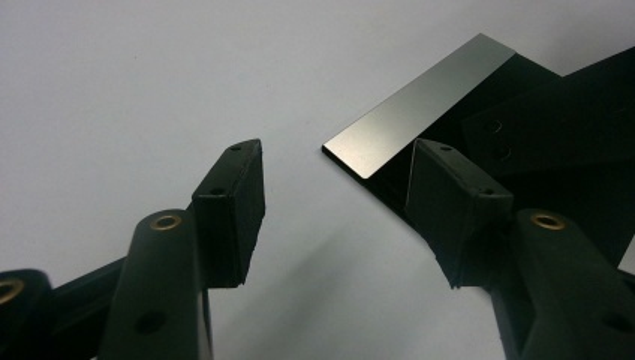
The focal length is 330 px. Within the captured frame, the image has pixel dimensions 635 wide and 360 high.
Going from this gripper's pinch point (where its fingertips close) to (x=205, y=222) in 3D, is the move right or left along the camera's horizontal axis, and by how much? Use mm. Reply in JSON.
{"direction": "left", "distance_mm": 31}

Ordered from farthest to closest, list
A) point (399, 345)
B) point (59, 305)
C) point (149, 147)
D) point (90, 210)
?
point (149, 147) > point (90, 210) > point (399, 345) > point (59, 305)

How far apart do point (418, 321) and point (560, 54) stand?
22.7 centimetres

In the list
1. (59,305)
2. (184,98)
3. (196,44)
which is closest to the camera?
(59,305)

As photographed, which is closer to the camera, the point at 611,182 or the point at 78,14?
the point at 611,182

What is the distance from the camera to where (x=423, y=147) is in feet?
0.33

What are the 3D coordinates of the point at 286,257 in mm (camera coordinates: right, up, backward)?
(-13, -32, -136)

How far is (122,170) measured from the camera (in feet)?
0.50

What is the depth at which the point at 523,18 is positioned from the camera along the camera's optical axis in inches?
10.10

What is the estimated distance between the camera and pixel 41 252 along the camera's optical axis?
12.9 centimetres

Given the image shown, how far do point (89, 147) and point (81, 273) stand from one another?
0.213 ft

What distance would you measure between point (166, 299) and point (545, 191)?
0.569ft

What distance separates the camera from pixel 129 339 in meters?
0.05

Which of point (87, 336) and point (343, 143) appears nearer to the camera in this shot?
point (87, 336)

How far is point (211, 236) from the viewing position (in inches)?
3.03

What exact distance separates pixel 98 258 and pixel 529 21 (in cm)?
32.5

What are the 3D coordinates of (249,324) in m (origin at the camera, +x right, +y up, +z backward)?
(-0.025, -0.053, -0.120)

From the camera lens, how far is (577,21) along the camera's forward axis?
10.27 inches

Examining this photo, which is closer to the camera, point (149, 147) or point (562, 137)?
point (562, 137)

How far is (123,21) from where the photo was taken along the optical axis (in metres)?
0.22

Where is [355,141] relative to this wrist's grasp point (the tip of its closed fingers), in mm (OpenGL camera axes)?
(15, 15, -63)

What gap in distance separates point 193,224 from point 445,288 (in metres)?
0.11

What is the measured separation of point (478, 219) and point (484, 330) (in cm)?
7.3

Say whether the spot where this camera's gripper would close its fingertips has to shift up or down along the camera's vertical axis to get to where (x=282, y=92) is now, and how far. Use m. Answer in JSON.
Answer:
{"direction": "up", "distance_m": 0.047}

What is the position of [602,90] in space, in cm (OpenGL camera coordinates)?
(11.6, 3.6, -13.1)

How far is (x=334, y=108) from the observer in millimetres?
185

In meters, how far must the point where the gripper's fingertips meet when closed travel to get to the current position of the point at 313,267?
0.05
